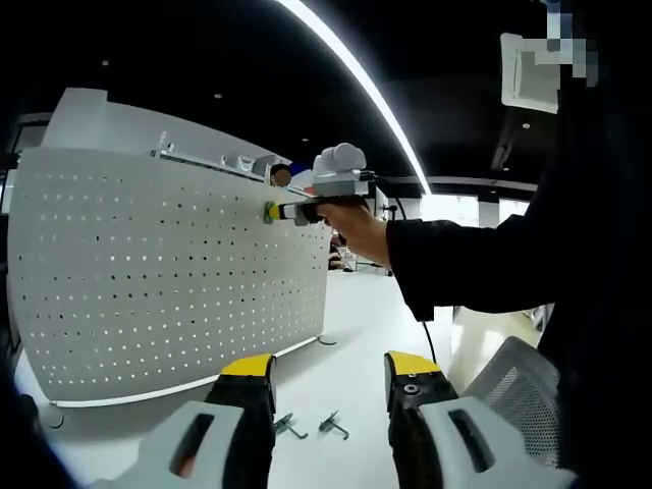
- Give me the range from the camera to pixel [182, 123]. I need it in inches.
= 74.2
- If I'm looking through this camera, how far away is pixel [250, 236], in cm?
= 37.0
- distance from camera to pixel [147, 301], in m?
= 0.220
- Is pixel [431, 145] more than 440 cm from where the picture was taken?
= No
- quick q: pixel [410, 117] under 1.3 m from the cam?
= No
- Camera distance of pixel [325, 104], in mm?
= 2421
